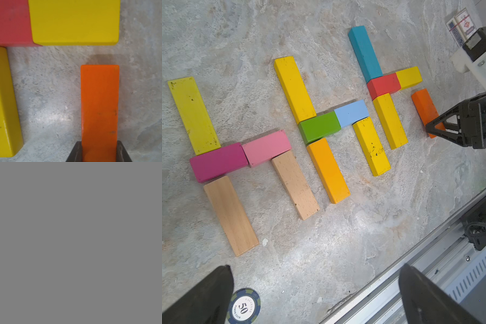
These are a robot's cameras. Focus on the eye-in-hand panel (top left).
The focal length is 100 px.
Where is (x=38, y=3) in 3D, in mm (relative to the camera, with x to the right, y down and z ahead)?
(-28, -49, 79)

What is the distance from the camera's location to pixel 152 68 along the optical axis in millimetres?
83

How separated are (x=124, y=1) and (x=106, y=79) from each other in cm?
6.0

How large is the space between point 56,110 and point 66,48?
0.180ft

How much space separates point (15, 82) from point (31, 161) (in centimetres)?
8.2

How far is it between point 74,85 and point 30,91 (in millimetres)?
42

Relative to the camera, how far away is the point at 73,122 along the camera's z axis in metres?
0.10

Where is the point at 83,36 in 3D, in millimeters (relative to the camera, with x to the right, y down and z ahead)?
(3, -29, 77)

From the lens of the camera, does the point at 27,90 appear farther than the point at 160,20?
Yes

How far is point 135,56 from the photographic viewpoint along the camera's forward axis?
0.276 ft

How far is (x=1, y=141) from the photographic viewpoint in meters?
0.10

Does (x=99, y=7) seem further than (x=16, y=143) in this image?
No

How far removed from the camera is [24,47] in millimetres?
99

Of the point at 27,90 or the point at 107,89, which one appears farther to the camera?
the point at 27,90

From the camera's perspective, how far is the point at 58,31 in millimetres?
79

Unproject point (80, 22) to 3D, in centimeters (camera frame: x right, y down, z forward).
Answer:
(0.1, -3.8, 7.6)

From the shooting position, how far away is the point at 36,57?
99 millimetres

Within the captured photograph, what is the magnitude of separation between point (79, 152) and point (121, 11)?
10.9 cm

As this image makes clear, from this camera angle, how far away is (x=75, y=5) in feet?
0.25

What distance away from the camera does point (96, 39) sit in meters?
0.07
